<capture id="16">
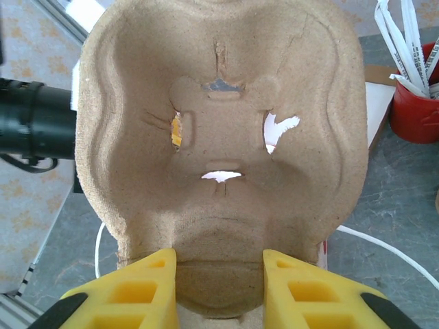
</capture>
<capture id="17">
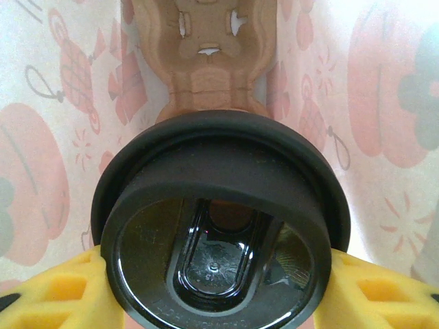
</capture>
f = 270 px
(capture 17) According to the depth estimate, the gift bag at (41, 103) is 11 cm from the camera.
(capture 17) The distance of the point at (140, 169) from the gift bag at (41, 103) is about 6 cm.
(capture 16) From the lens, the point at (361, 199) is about 42 cm away.
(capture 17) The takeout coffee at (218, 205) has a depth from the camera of 7 cm.
